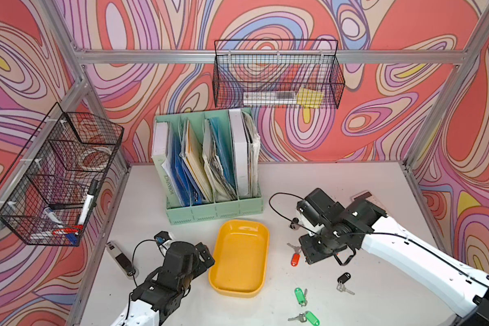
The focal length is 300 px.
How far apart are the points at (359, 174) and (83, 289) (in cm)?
109.7
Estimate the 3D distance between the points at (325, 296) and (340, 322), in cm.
8.0
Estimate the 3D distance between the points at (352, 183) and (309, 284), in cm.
49.4
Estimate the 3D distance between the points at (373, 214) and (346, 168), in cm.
75.0
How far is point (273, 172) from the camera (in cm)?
124.8
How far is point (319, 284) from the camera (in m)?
0.91
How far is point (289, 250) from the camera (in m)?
0.98
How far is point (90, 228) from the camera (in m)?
1.03
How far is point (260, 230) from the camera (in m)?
0.95
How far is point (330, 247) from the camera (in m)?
0.63
